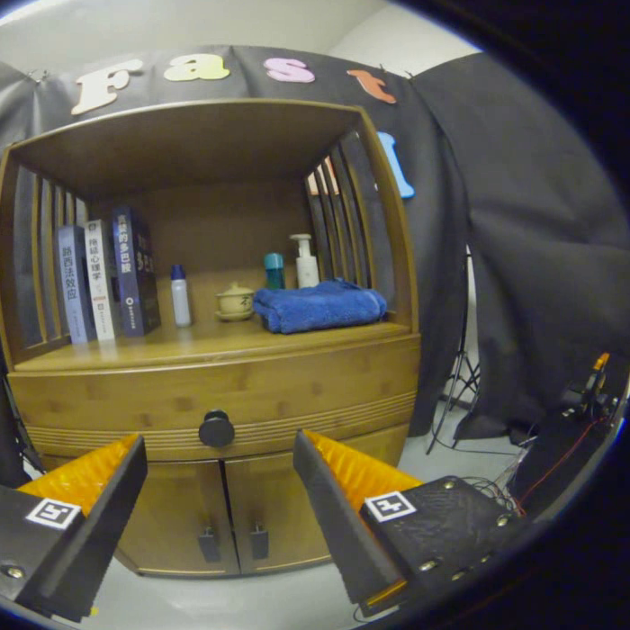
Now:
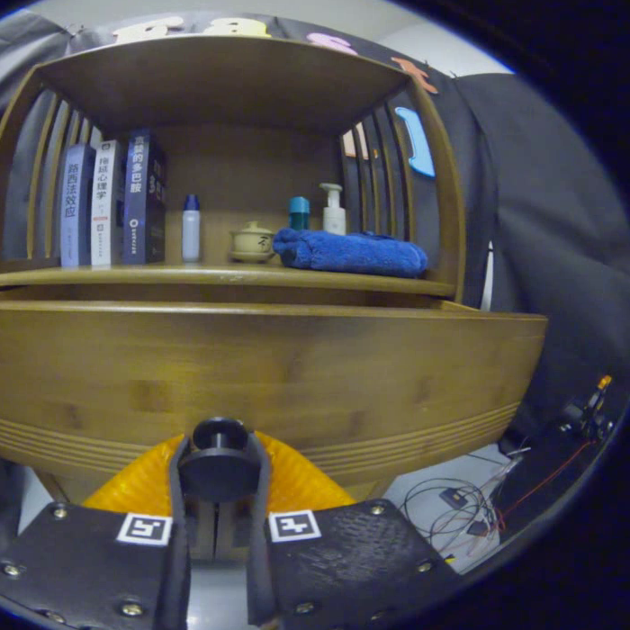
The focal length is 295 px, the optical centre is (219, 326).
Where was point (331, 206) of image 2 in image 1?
[303, 256]
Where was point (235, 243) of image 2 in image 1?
[220, 305]
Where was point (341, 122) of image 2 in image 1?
[303, 165]
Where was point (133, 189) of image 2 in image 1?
[124, 269]
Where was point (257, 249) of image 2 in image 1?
[240, 309]
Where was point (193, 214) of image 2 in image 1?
[180, 283]
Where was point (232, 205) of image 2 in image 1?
[214, 266]
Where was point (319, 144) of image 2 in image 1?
[285, 190]
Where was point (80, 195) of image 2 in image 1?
[78, 277]
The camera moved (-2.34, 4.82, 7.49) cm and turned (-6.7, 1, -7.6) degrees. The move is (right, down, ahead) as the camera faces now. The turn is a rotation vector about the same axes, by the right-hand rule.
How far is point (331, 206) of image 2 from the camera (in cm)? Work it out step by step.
In image 1: (303, 256)
Lens distortion: too large to triangulate
Depth ≈ 49.3 cm
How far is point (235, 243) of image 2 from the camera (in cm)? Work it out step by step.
In image 1: (220, 305)
Lens distortion: too large to triangulate
Depth ≈ 50.0 cm
